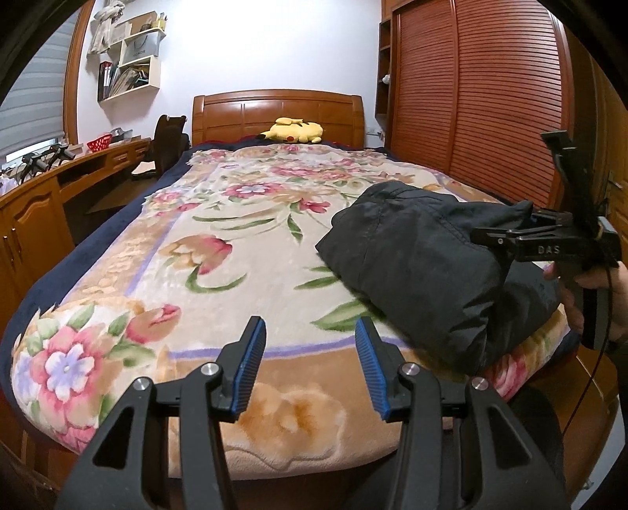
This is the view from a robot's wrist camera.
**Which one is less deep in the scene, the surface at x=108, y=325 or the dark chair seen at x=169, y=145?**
I'd say the surface at x=108, y=325.

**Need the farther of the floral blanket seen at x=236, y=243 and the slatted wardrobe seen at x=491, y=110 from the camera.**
Farther: the slatted wardrobe

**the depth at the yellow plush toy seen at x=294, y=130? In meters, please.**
The depth is 1.595m.

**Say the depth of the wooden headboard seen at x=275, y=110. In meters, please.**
I'd say 1.667m.

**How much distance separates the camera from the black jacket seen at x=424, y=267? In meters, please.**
I'd estimate 0.233m.

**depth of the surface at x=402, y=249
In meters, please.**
0.262m, roughly.

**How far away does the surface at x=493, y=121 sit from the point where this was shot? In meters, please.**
0.743m, roughly.

